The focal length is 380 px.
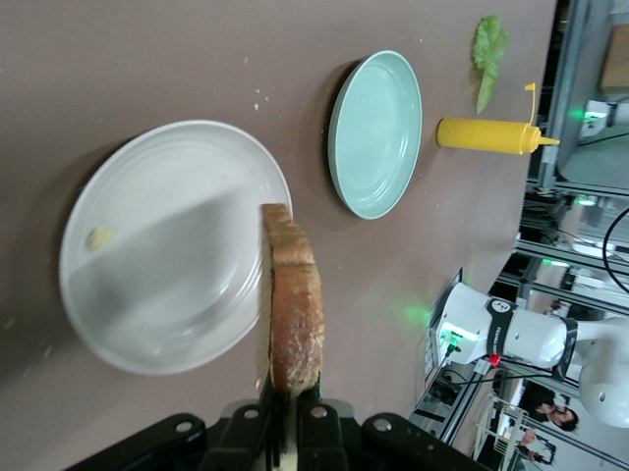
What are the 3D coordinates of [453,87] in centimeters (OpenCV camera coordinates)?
(24.3, -27.2, 67.7)

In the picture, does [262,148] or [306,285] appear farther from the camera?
[262,148]

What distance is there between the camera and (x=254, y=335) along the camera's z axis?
1.355ft

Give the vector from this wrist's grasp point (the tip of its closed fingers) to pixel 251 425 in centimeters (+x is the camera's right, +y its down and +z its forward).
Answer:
(-0.9, -0.8, -5.3)

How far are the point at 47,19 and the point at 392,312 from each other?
0.621 metres

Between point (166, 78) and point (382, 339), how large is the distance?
563 millimetres

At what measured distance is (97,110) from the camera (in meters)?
0.246

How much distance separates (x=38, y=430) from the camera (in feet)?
0.859

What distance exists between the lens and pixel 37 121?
0.223 m

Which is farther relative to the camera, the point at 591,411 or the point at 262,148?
the point at 591,411

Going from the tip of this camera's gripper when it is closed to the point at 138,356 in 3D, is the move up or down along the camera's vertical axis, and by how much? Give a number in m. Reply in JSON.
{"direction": "down", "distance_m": 0.027}

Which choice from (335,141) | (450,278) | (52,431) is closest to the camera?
(52,431)

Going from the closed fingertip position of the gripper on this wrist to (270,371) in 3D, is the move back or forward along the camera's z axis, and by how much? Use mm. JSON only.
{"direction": "back", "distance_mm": 29}

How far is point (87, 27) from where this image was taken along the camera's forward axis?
23.3cm

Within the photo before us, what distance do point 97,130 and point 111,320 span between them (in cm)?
13.1

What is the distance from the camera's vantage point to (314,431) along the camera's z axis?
10.6 cm

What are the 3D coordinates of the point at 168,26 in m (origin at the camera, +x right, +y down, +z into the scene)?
(-0.106, -0.152, 0.270)

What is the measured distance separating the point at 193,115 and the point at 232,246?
0.117 metres

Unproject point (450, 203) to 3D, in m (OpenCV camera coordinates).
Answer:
(0.283, -0.077, 0.809)

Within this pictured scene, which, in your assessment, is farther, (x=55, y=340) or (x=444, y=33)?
(x=444, y=33)

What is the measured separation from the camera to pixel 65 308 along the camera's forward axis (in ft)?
0.781

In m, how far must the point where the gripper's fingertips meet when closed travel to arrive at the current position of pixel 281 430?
0.037

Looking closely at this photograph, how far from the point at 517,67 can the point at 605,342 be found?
0.687 meters

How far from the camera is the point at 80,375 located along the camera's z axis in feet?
0.903

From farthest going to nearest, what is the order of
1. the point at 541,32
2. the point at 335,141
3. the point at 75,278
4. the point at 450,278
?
the point at 541,32, the point at 450,278, the point at 335,141, the point at 75,278

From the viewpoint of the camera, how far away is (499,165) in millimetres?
1056

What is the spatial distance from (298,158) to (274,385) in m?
0.306
